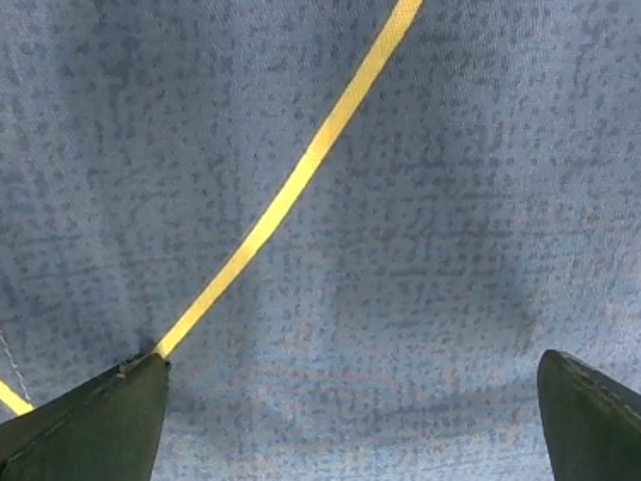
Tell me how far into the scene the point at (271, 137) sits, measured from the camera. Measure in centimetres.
12.2cm.
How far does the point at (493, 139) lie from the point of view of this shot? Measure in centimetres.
12.6cm.
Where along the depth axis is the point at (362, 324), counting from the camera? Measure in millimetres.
144mm.
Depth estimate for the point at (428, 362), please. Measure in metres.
0.150m.
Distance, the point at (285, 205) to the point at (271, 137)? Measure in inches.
0.5in.
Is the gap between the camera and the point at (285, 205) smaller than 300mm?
Yes.
